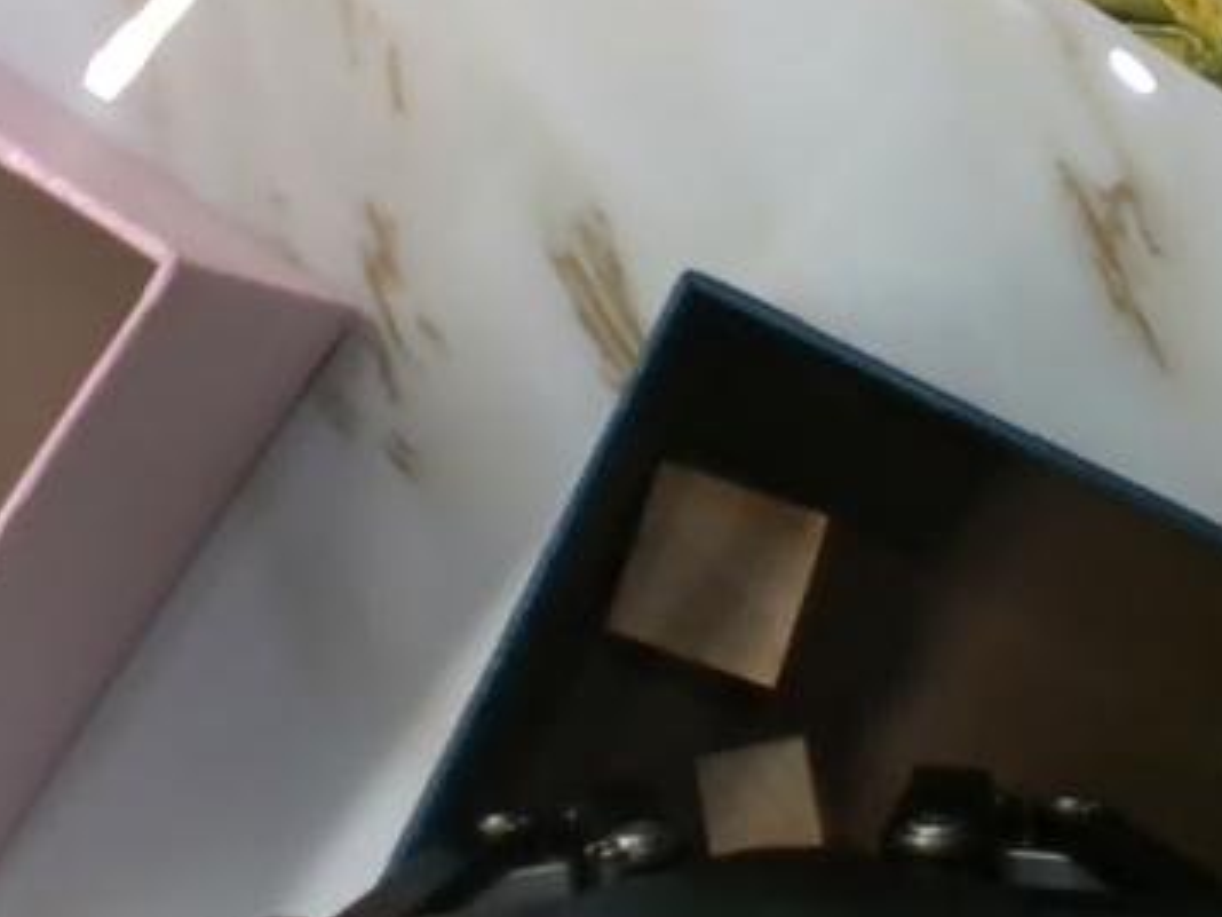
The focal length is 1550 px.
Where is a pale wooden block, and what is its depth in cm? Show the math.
Location: (722, 558)
Edges: (690, 657), (747, 487)
Span in pixels = √((747 - 690)² + (657 - 487)²) = 179 px
True span ≈ 3.0 cm
Depth = focal length · true span / span in pixels = 1550 · 3.0 / 179 = 26.0 cm
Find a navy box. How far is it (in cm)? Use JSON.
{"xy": [1052, 637], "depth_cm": 28.4}
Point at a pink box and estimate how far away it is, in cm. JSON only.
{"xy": [15, 348], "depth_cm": 29.9}
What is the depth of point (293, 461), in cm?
29.6
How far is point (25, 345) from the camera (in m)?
0.30
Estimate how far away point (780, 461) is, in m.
0.29
